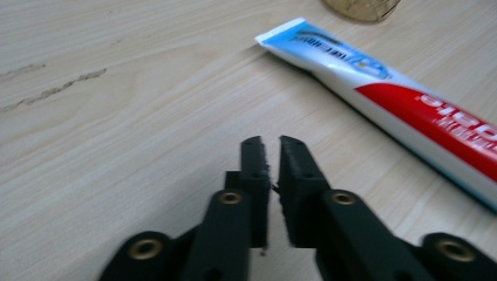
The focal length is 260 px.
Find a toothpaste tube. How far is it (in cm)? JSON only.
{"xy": [448, 136], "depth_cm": 13.5}
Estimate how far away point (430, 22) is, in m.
0.240
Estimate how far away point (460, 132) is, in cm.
13.3
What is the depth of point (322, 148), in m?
0.157
